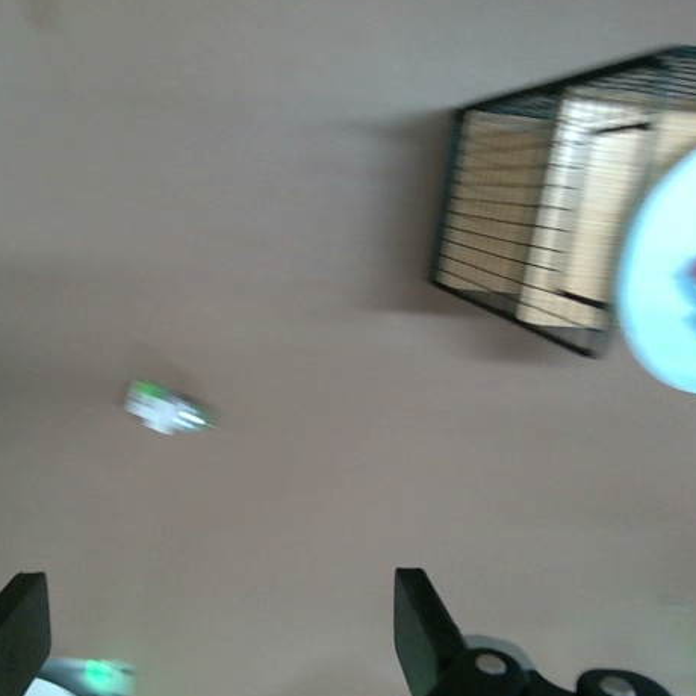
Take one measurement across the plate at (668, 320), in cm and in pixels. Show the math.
True span: about 15.3 cm
Opposite edges: (679, 162), (679, 388)
Apparent span = 388 - 162 = 226 px
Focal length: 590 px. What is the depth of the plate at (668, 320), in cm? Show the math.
Depth = focal length * true span / apparent span = 590 * 15.3 / 226 = 39.9 cm
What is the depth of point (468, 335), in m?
0.58
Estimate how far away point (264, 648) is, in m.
0.67
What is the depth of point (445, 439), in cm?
61.0
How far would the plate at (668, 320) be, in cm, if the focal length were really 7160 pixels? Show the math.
Depth = focal length * true span / apparent span = 7160 * 15.3 / 226 = 484.7 cm
